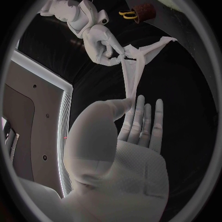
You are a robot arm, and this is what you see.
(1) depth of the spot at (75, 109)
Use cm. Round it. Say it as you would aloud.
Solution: one hundred nine centimetres
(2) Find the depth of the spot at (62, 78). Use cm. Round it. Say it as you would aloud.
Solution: one hundred fifteen centimetres
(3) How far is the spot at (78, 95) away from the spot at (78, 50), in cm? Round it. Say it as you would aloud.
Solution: seventy centimetres
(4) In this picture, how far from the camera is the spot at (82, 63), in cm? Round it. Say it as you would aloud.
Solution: one hundred five centimetres
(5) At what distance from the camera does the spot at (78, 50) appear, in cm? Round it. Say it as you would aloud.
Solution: eighty-four centimetres
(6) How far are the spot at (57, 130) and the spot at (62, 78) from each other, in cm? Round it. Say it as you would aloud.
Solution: ninety-six centimetres
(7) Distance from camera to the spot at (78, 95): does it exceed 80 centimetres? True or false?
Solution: true
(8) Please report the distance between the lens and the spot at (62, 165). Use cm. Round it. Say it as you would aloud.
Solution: eighty-two centimetres
